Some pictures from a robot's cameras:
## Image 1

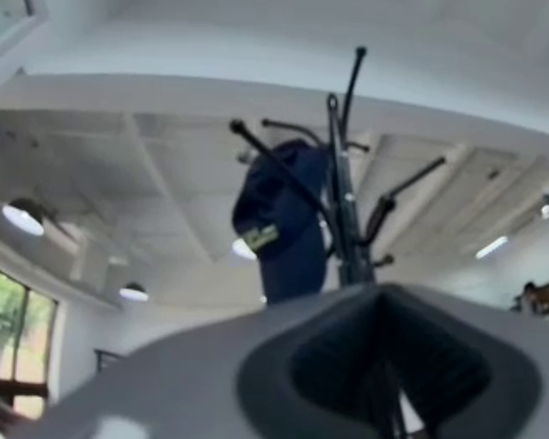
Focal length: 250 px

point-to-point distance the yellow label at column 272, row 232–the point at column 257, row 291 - 5.42 meters.
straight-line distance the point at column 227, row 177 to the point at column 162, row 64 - 2.83 meters.
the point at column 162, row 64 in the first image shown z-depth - 1.01 meters.
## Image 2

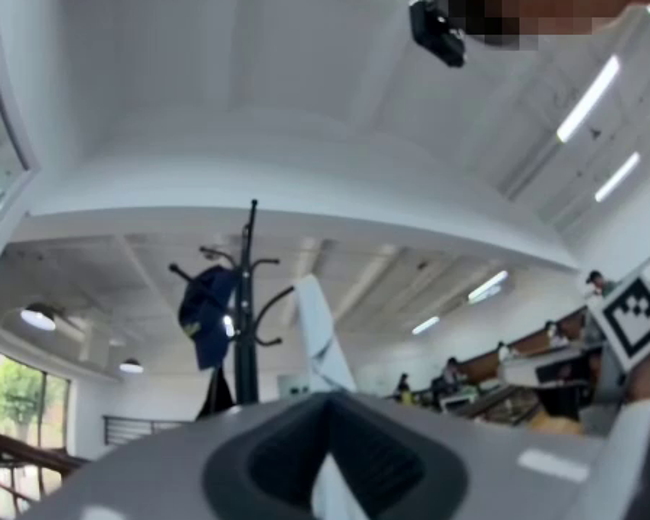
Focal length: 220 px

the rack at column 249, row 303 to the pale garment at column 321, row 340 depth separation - 0.10 meters.
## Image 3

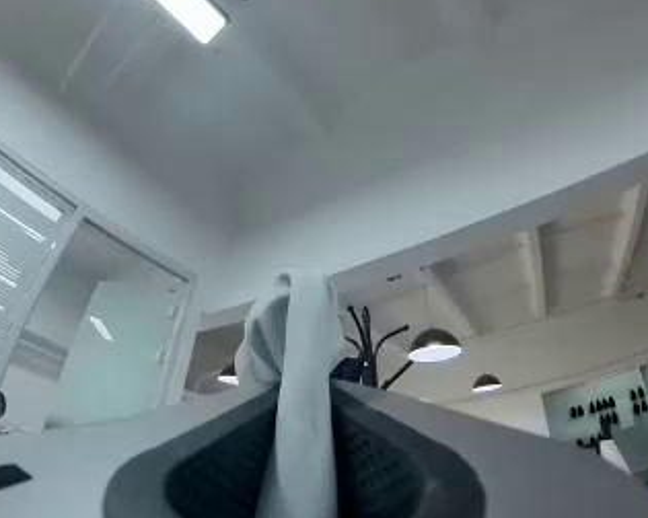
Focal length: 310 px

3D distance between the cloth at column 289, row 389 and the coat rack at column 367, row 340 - 1.05 meters.
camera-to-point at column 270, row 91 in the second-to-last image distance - 1.91 meters.
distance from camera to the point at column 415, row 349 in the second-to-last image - 6.41 meters.
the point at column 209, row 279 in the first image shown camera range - 5.64 meters.
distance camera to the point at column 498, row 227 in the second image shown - 2.18 meters.
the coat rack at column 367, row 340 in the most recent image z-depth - 1.10 meters.
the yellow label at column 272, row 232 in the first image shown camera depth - 0.36 meters.
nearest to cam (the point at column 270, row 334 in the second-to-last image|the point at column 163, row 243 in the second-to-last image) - The point at column 163, row 243 in the second-to-last image.
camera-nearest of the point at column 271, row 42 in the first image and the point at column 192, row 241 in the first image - The point at column 271, row 42 in the first image.
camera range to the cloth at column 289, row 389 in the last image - 0.10 meters.
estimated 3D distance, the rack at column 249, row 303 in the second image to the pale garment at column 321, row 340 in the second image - 0.23 meters.
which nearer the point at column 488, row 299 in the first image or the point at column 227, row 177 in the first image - The point at column 227, row 177 in the first image.
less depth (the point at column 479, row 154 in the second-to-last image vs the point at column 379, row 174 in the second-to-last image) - The point at column 379, row 174 in the second-to-last image.
